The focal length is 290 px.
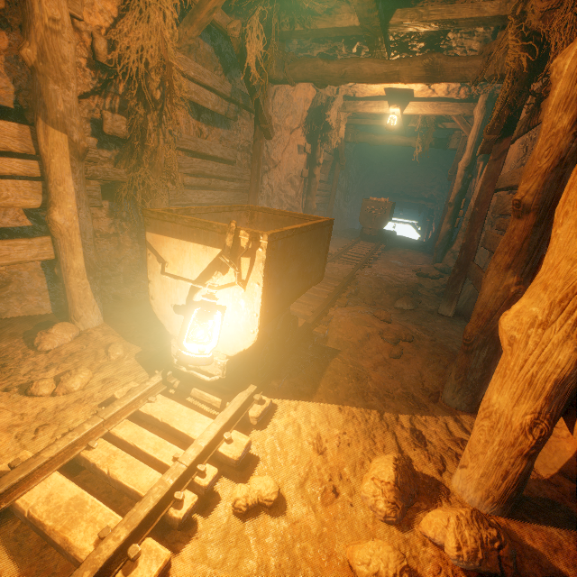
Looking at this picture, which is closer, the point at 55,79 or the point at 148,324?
the point at 55,79

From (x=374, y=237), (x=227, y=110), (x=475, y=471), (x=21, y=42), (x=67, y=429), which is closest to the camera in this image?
(x=475, y=471)

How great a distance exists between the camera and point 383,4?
428 cm

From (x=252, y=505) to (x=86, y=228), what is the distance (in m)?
3.05

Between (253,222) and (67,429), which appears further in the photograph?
(253,222)

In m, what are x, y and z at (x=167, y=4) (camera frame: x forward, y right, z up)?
(3.13, -1.32, 3.08)

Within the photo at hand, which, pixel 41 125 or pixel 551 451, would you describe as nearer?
pixel 551 451

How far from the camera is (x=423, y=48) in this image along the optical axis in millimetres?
5020

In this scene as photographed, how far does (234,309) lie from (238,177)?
15.1ft

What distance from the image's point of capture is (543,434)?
1.54 metres

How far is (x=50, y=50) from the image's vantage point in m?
2.44

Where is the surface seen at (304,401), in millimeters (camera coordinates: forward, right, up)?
(2592, 142, -1016)

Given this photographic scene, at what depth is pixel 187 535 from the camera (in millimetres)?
1599

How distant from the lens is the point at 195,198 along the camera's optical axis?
4.89m

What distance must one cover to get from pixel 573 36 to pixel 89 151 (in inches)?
193

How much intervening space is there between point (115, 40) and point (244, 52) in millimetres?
2109

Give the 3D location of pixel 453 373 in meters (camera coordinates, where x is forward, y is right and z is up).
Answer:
(2.86, 1.64, -0.84)

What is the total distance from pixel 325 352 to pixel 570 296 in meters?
2.29

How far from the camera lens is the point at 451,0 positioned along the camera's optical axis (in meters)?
4.07

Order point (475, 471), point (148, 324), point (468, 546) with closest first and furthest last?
point (468, 546), point (475, 471), point (148, 324)

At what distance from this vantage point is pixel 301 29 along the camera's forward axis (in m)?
4.57

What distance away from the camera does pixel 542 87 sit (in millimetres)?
3406

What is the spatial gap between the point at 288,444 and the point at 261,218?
228 centimetres
